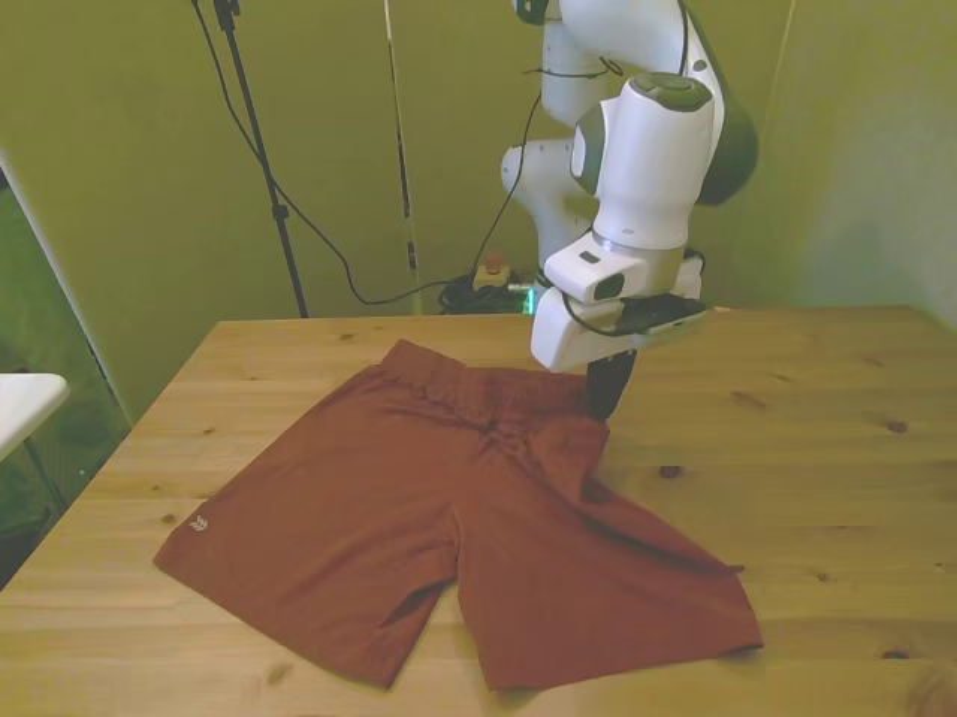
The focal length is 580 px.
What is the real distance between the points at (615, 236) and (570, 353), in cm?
11.5
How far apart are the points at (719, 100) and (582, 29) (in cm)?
19.5
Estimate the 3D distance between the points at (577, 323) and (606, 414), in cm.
16.3
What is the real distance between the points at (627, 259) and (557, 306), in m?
0.075
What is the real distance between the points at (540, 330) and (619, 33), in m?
0.364
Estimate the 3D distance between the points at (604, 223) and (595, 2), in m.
0.289
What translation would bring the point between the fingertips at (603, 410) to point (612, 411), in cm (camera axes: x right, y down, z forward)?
0.8, 0.1, -0.9
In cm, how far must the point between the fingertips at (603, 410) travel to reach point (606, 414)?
1.2
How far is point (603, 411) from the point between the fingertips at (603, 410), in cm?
1.8
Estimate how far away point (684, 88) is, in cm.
45.8
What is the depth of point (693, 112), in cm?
45.2
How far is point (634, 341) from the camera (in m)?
0.597
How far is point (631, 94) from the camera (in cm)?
46.7
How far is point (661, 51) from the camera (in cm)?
64.1
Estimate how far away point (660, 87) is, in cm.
45.8
